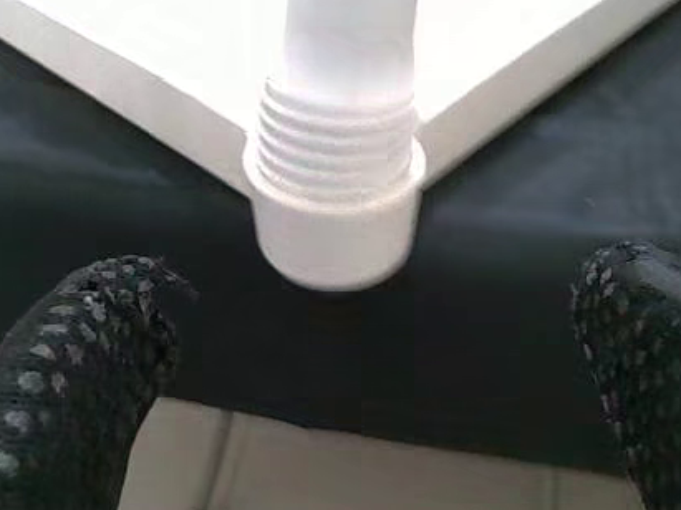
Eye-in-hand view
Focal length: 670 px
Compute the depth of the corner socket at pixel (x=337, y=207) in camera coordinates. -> 20 centimeters
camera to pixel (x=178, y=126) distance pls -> 26 centimeters
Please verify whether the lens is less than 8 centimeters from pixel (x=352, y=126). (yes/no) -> no
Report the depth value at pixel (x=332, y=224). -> 20 centimeters
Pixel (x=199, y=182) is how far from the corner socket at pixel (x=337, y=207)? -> 8 centimeters
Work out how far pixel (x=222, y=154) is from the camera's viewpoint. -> 24 centimeters
